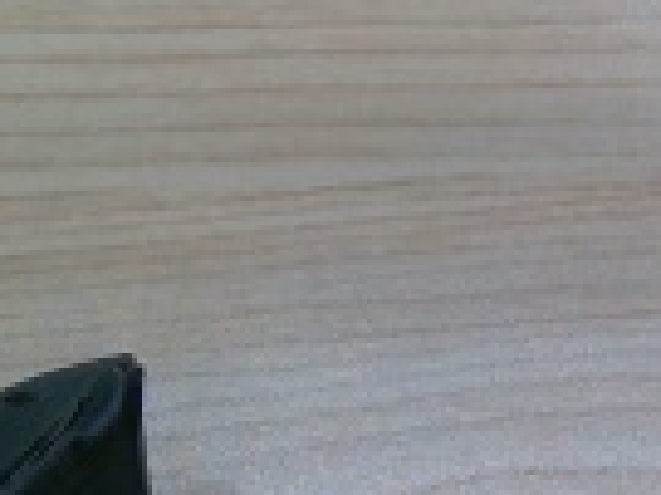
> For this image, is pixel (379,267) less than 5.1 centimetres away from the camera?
nope
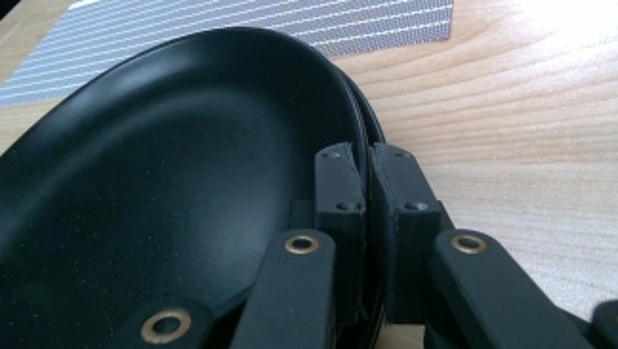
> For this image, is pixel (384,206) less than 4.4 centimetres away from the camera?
nope
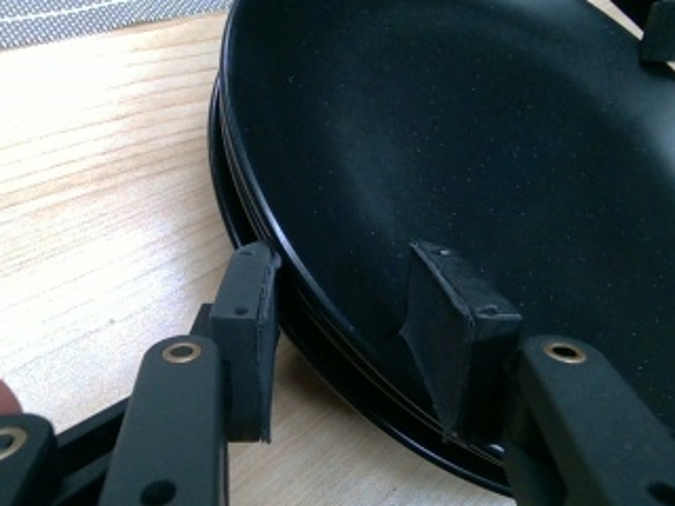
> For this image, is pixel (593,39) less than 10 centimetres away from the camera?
nope
